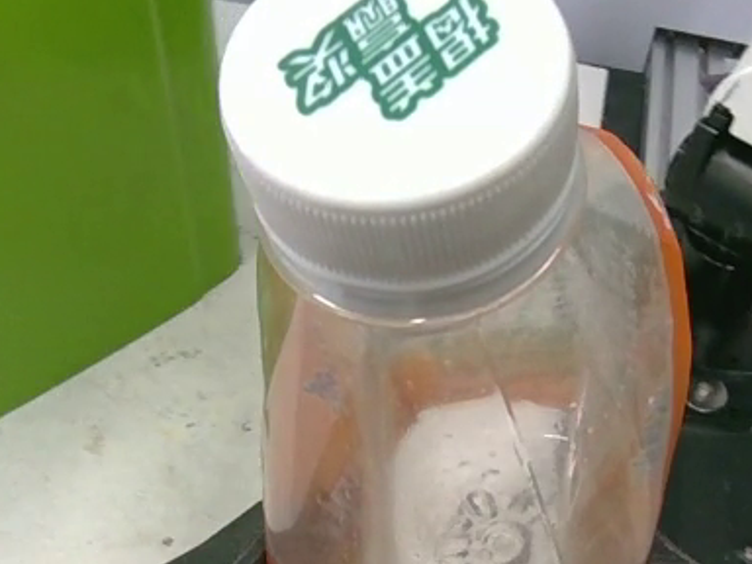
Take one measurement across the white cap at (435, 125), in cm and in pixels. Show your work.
Physical size ≈ 2.7 cm
Edge pixels: (230, 139), (574, 117)
Size in the image = √((574 − 230)² + (139 − 117)²) = 345 px
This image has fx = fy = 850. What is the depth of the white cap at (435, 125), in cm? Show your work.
Distance = focal length × physical size / size in the image = 850 × 2.7 / 345 = 6.7 cm
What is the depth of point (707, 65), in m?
0.732
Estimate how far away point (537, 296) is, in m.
0.081
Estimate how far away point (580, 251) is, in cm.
8.8
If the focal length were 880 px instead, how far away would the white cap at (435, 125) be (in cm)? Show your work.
Distance = focal length × physical size / size in the image = 880 × 2.7 / 345 = 6.9 cm
